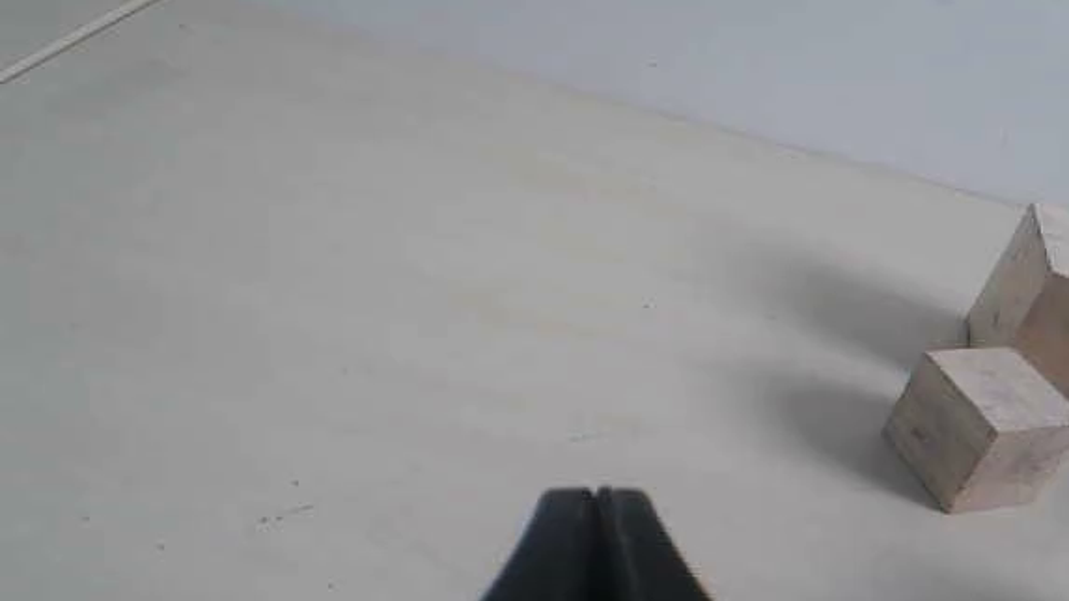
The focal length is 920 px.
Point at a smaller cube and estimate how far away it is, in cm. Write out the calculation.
Location: (980, 426)
Endpoints: (915, 370), (1040, 488)
Apparent size = √((1040 − 915)² + (488 − 370)²) = 172 px
Real size ≈ 7.0 cm
Depth = focal length × real size / apparent size = 920 × 7.0 / 172 = 37.4 cm
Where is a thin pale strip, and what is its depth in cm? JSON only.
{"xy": [84, 32], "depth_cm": 60.3}
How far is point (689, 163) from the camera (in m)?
0.615
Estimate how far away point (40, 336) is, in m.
0.374
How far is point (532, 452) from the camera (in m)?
0.371
